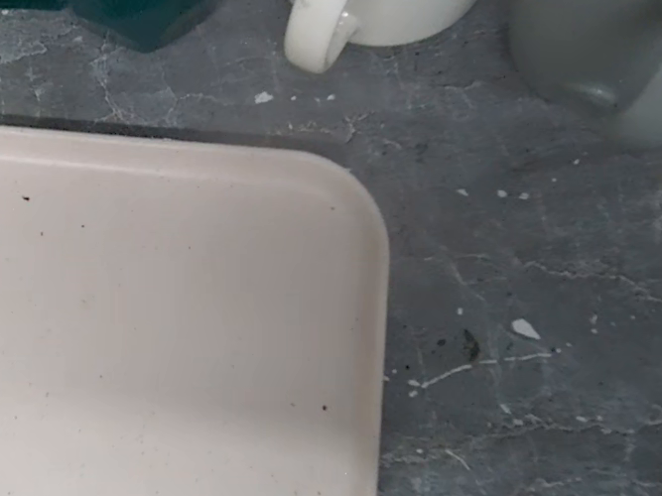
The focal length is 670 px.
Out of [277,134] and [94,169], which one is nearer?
[94,169]

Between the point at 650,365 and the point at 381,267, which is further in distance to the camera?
the point at 650,365

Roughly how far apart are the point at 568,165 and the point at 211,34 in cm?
14.1

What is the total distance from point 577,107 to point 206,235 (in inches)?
5.49

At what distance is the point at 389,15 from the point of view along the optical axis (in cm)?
25.8

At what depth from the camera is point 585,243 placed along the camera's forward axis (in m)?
0.275

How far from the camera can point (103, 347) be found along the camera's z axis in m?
0.232

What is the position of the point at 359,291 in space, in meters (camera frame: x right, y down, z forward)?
(0.007, 0.015, 0.251)

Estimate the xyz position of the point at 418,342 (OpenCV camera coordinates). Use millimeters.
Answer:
(27, 32, 255)

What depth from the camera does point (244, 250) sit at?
25.0 centimetres

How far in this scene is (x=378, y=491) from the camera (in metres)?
0.238

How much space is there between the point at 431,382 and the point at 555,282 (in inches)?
2.18

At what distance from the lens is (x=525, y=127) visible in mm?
285

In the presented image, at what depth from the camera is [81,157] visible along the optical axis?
24.8 centimetres

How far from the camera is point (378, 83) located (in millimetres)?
282

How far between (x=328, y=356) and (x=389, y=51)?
11.8cm

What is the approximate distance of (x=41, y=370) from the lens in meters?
0.225

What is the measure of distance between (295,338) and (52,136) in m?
0.116

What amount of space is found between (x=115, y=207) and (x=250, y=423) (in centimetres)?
9.1

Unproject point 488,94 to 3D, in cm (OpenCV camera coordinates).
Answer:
(5.3, -5.3, 28.7)

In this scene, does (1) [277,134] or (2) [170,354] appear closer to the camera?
(2) [170,354]
